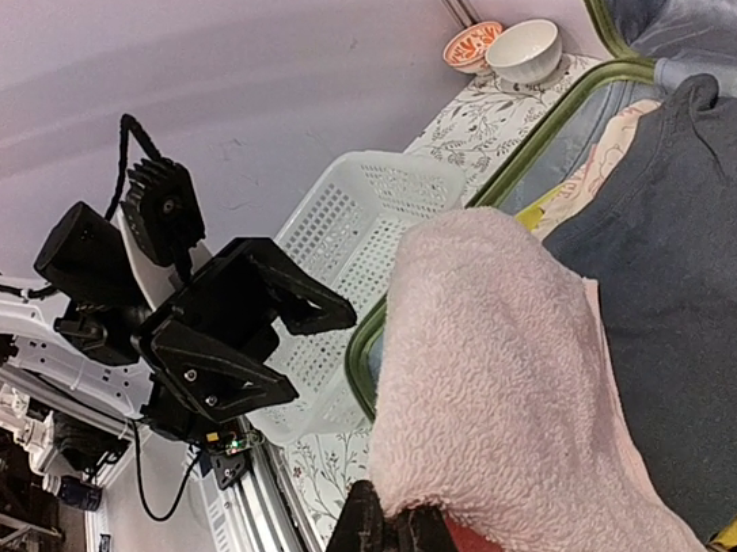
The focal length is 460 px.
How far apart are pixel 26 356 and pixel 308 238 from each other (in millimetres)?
417

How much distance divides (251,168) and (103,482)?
76.4cm

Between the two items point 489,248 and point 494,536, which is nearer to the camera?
point 494,536

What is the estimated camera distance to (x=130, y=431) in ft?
2.724

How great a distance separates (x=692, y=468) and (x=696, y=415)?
0.026 m

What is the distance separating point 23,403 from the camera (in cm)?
108.3

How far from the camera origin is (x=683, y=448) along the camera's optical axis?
6.91 inches

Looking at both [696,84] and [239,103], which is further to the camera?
[239,103]

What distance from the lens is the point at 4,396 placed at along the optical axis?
3.428ft

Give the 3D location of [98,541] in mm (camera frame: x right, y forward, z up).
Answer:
(-570, 749, -560)

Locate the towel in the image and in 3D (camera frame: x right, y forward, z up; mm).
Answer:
(519, 400), at (35, 103, -30)

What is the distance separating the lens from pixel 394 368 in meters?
0.111

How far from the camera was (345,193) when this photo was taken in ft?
2.169

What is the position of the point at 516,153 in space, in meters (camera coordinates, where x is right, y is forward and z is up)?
(0.136, 0.401, 0.112)

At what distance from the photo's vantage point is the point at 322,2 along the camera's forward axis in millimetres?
633

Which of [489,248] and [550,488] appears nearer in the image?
[550,488]

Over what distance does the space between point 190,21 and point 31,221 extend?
40.0 centimetres

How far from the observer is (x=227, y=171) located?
0.712 m
